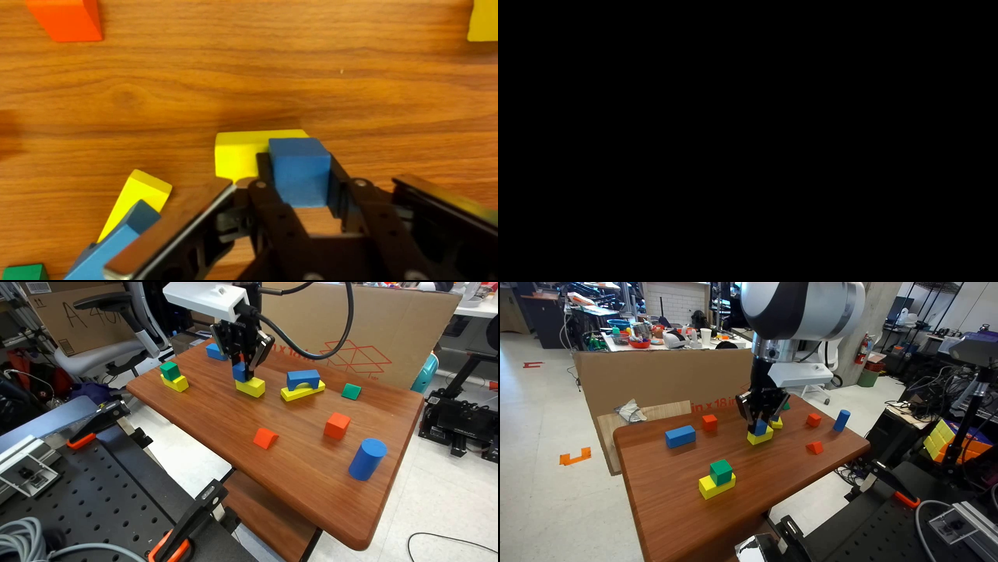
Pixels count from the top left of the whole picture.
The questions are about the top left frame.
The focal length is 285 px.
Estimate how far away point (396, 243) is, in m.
0.086
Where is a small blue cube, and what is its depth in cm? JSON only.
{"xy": [301, 175], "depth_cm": 14.3}
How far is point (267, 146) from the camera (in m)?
0.168
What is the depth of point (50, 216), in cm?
20.9
